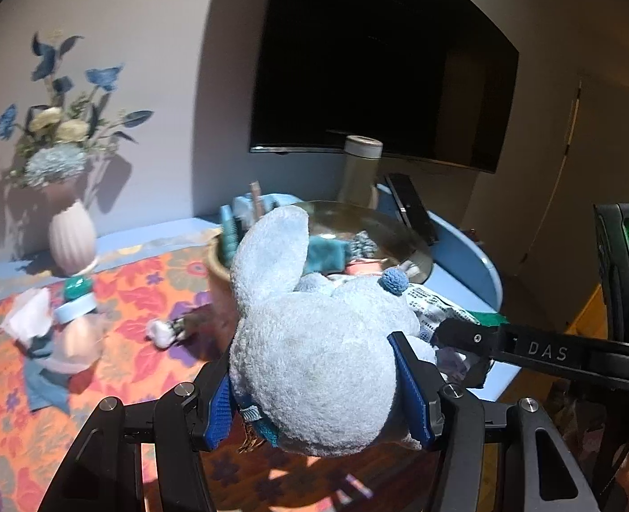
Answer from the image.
<question>How far from the camera would you say the tumbler is? Use a full sentence.</question>
<answer>Seen from the camera, the tumbler lies at a depth of 49.6 cm.</answer>
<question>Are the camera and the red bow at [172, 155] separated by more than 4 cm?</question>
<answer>I can't spot any red bow.</answer>
<question>Depth estimate for the light blue plush bunny at [316, 360], please. Use a full sentence.</question>
<answer>Along the camera's viewing axis, the light blue plush bunny at [316, 360] is 7.8 cm out.</answer>
